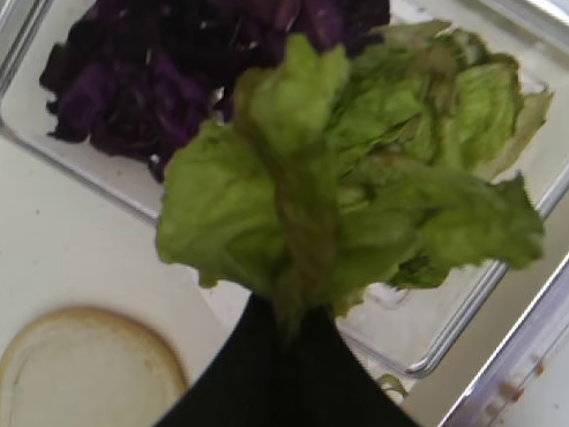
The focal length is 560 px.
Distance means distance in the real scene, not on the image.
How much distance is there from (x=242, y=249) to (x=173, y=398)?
6.88 inches

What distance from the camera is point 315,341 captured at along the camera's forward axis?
3.77 inches

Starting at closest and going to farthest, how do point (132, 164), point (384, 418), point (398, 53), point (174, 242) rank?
point (384, 418)
point (174, 242)
point (398, 53)
point (132, 164)

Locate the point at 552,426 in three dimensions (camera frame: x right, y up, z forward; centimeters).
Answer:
(12.5, -9.9, 27.1)

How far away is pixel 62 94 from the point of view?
8.75 inches

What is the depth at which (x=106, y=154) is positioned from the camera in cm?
23.2

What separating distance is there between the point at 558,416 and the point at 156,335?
191mm

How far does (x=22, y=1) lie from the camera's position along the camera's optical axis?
23.1cm

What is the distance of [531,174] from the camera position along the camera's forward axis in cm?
24.5

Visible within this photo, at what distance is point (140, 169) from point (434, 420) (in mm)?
177

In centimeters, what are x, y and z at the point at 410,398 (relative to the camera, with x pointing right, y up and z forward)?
(5.9, -8.6, 27.0)

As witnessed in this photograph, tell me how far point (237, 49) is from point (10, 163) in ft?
0.41

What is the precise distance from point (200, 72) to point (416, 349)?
0.520ft

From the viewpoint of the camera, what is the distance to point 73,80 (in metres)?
0.22

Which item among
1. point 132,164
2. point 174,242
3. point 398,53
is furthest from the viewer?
point 132,164

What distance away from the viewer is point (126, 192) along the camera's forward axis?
0.26 meters

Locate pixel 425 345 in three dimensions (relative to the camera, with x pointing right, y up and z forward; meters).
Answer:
(0.065, -0.061, 0.265)

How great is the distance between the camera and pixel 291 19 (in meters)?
0.21

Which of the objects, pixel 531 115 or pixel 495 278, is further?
pixel 495 278

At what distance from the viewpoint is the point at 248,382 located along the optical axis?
0.275 ft

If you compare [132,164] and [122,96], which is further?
[132,164]

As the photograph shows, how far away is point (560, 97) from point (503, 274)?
0.263ft

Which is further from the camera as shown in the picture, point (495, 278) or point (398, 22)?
point (495, 278)
